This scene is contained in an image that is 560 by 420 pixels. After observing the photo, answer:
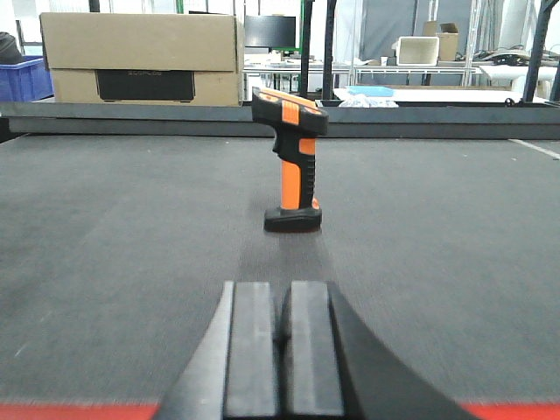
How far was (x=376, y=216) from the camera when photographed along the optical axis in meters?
0.62

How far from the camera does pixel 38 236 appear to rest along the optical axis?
1.767 ft

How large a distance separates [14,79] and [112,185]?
129.7cm

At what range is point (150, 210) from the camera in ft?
2.06

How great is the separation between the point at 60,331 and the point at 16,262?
159mm

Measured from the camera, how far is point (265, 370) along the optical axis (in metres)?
0.08

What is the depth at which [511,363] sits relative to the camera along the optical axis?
13.14 inches

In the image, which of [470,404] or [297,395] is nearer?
[297,395]

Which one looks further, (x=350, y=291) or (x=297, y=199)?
(x=297, y=199)

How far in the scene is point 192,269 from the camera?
46.5cm

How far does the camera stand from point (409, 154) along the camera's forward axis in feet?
3.14

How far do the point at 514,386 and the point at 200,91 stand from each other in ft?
3.21

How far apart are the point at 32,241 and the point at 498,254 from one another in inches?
21.92

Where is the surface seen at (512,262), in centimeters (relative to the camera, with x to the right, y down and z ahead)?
(25.9, 7.4, 48.6)

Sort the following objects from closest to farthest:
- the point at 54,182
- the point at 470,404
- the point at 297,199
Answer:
the point at 470,404 < the point at 297,199 < the point at 54,182

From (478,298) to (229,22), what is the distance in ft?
2.90

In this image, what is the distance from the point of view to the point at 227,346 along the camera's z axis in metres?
0.09

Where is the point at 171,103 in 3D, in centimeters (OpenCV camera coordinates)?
(-28.7, -24.4, 112.3)

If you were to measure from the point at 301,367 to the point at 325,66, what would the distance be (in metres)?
2.14

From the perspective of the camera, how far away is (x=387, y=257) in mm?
497

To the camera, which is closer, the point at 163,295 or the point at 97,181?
the point at 163,295

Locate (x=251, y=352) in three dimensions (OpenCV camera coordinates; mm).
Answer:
(-6, 32, 88)

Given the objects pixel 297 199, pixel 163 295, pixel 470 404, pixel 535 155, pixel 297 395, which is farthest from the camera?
pixel 535 155
